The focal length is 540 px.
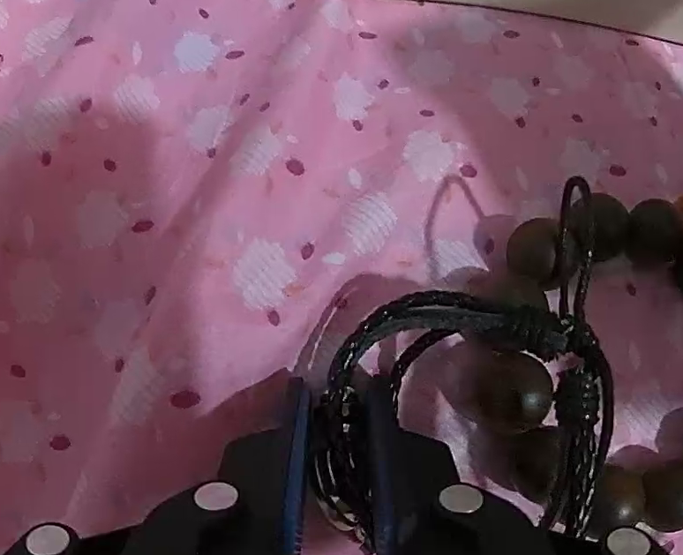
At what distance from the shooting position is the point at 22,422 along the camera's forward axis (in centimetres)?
12.1

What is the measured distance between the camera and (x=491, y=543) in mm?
66

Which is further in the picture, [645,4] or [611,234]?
[645,4]

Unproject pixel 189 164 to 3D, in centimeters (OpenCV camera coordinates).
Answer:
(-4.3, -3.2, 14.9)

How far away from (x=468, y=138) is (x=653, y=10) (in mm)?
98

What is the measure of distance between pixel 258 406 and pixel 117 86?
4.01 inches

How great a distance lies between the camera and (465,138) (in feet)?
0.509

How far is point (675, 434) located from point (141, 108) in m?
0.181

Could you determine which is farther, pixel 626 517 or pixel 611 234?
pixel 611 234

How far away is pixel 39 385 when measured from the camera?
0.409 ft

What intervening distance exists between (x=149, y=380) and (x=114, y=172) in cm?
6.8

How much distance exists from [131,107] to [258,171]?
0.050 metres

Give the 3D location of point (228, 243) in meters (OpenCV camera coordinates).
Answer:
(-0.027, -0.008, 0.129)

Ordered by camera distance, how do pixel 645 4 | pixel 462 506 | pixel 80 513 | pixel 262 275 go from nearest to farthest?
pixel 462 506, pixel 80 513, pixel 262 275, pixel 645 4

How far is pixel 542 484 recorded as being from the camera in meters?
0.109

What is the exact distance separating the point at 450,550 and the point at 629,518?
0.223 ft

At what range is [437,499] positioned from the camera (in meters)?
0.076

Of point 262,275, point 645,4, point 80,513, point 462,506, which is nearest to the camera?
point 462,506

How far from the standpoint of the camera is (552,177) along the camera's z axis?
15.2 centimetres

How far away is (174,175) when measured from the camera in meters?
0.148

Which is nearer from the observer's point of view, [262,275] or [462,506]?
[462,506]

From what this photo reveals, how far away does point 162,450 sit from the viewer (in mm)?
108

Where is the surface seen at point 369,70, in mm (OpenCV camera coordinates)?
(9, -65, 162)
